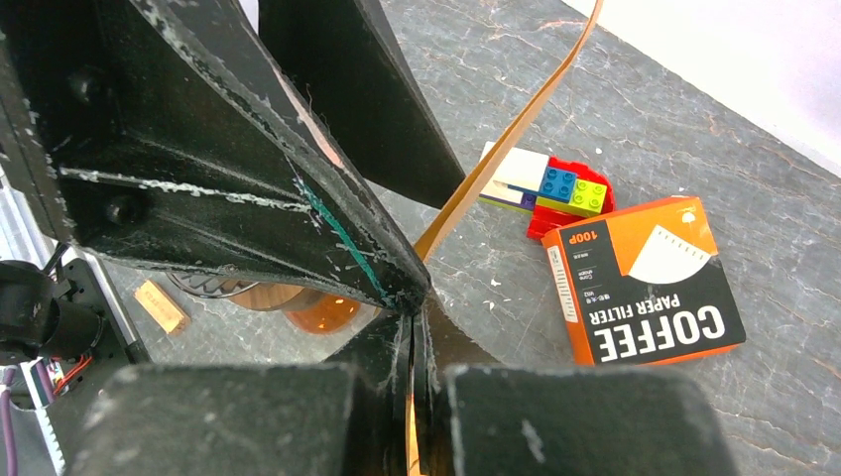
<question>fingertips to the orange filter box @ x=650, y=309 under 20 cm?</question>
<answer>nope</answer>
